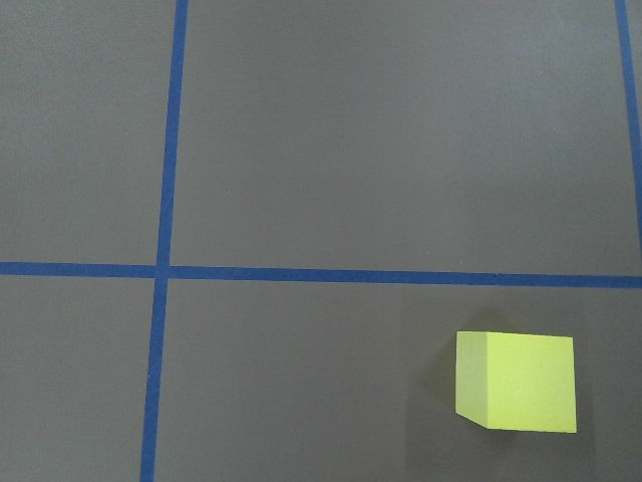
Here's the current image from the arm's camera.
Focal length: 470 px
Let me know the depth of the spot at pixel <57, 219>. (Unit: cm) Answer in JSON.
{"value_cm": 37.0}

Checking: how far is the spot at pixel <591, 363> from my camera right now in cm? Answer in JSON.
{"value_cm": 37.5}

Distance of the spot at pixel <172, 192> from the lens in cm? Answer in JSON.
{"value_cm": 37.8}

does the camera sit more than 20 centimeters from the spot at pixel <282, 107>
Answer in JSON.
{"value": true}

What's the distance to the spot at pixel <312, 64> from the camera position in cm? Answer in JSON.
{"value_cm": 40.2}

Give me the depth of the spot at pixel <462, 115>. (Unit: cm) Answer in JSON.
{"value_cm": 40.2}

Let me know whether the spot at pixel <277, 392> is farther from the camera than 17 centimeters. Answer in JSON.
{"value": true}

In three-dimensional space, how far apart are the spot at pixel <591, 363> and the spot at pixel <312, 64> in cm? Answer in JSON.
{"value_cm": 33.8}

